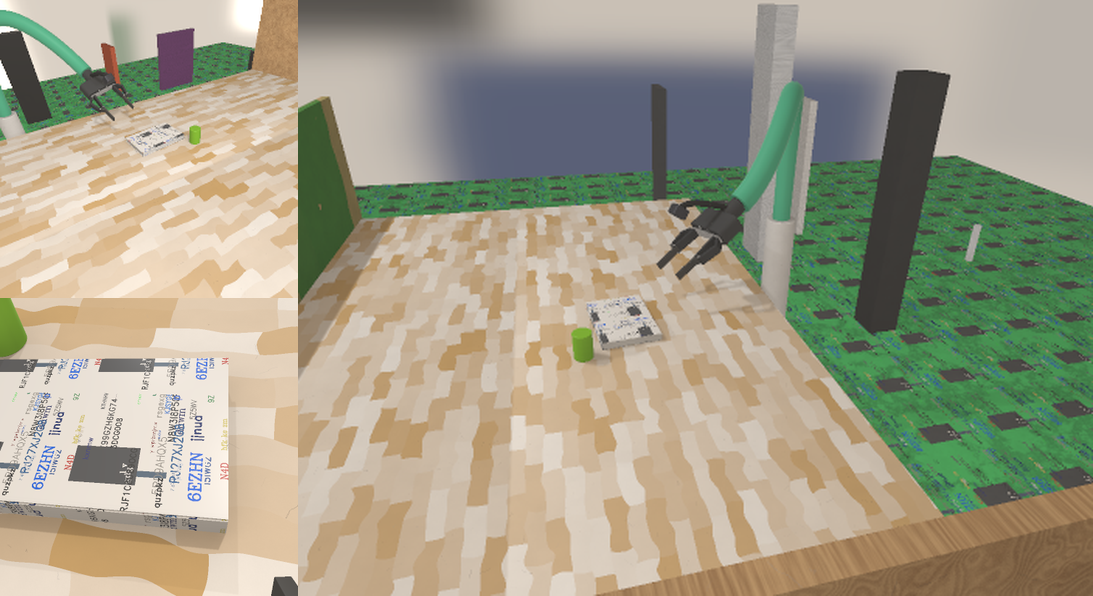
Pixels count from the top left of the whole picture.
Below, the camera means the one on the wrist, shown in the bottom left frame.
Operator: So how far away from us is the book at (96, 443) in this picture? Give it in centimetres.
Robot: 22.7 centimetres.
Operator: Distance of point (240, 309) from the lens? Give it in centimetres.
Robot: 31.4 centimetres.
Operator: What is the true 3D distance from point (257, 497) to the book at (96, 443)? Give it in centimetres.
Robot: 10.0 centimetres.
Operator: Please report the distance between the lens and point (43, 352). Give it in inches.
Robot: 12.2 inches.
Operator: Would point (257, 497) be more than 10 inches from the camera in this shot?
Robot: No.
